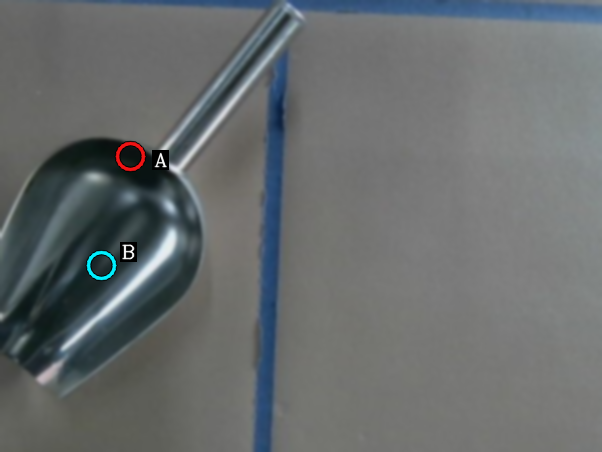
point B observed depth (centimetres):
32
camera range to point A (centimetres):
31
